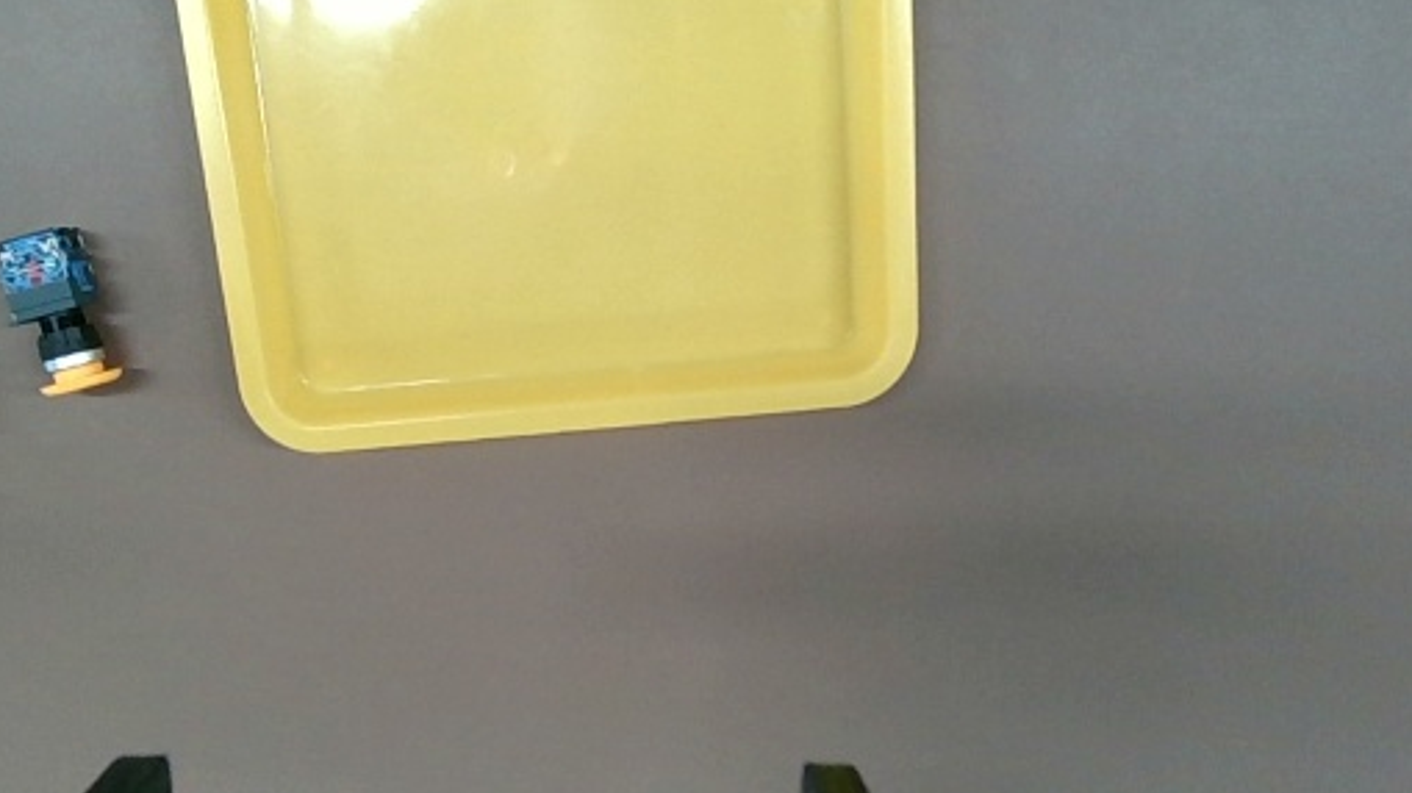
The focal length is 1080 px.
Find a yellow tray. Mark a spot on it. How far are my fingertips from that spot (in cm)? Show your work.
Where the fingertips would meet: at (496, 788), depth ~ 16.4 cm
Yellow tray: at (556, 117), depth ~ 52.3 cm
Ahead = object depth - fingertip depth = 52.3 - 16.4 = 35.9 cm
Right of the fingertips ~ 0.5 cm
Down from the fingertips ~ -19.6 cm
Total distance = sqrt(ahead**2 + right**2 + down**2) = sqrt(35.9**2 + 0.5**2 + (-19.6)**2) = 40.9 cm
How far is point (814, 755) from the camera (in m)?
0.601
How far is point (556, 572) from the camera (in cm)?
57.7
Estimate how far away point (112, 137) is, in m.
0.528
